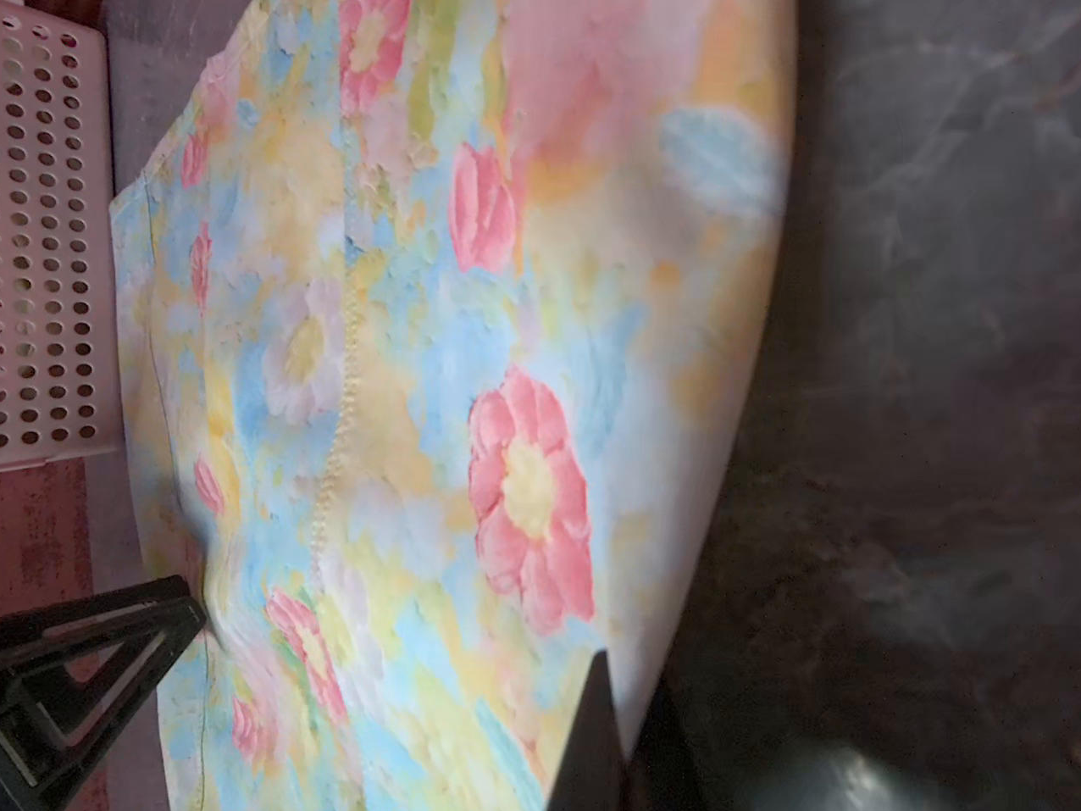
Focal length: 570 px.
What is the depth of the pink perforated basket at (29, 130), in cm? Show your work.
Physical size ≈ 31.2 cm
Edge pixels: (24, 6), (43, 462)
Size in pixels = √((43 − 24)² + (462 − 6)²) = 456 px
Distance from the camera = focal length × physical size / size in pixels = 570 × 31.2 / 456 = 39.0 cm
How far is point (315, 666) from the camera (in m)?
0.186
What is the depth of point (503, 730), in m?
0.124
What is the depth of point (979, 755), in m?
0.079
